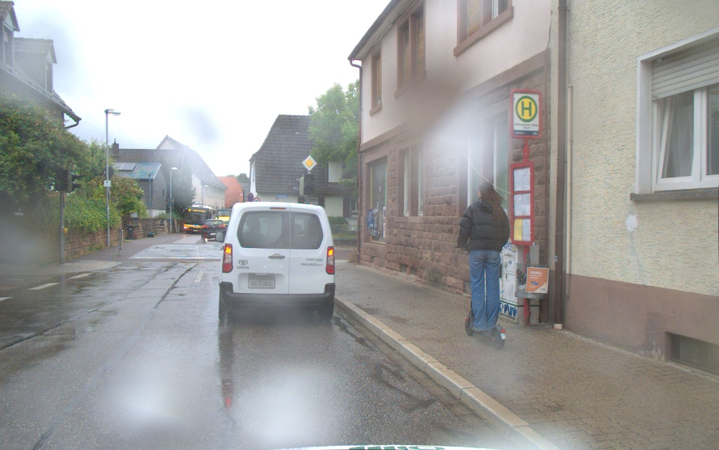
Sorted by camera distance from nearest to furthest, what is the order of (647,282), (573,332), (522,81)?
(647,282), (573,332), (522,81)

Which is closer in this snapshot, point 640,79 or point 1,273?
point 640,79

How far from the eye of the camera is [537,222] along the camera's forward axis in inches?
312

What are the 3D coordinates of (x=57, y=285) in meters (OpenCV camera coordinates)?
(-10.58, 2.09, 20.79)

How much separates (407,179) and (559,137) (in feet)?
25.4

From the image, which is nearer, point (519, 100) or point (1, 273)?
point (519, 100)

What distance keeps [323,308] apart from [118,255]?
60.2 ft

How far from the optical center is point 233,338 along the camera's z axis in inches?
338

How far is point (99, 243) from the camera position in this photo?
2767cm

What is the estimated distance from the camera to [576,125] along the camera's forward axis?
775 centimetres

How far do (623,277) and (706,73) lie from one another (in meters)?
2.23

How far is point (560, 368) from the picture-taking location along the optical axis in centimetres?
604

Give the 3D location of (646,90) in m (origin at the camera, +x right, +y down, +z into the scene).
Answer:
(3.03, -1.35, 6.53)

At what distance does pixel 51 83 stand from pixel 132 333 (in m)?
23.6

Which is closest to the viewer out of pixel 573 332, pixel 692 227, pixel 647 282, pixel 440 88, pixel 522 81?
pixel 692 227

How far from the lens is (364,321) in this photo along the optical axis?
9449 mm

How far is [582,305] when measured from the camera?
7.57 metres

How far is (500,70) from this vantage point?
10.0 m

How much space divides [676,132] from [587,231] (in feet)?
5.14

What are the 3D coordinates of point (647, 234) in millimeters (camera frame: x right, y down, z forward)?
(3003, 133, 6441)

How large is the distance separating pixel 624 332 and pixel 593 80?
9.47 feet

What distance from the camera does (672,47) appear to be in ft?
20.0
